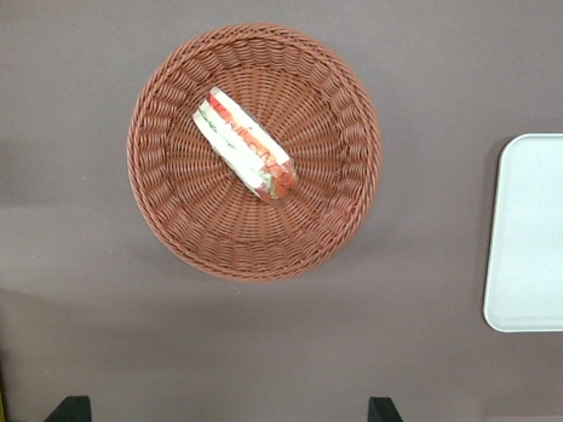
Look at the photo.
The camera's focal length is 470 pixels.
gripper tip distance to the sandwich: 0.371 metres
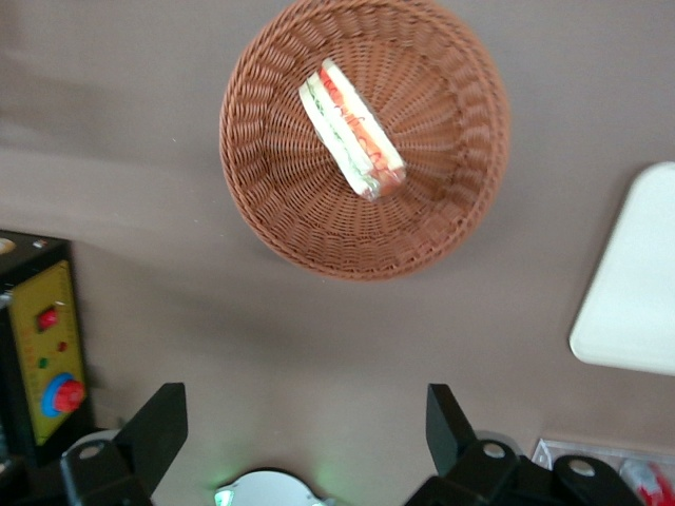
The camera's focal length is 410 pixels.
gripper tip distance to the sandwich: 0.258 metres
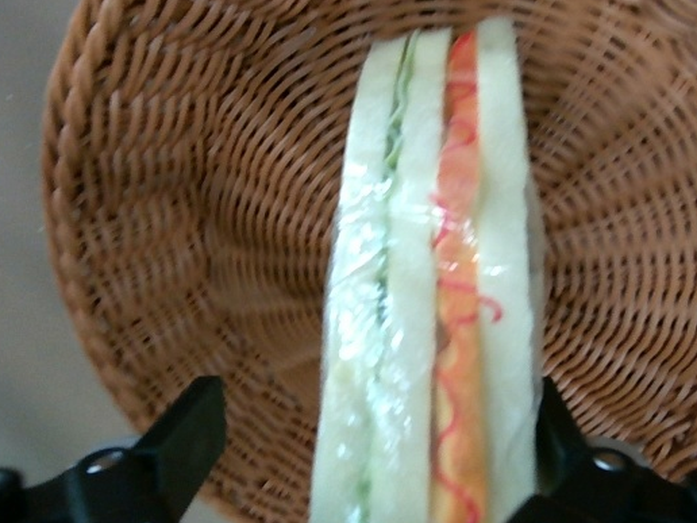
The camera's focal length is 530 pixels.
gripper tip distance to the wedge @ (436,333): 0.050 metres
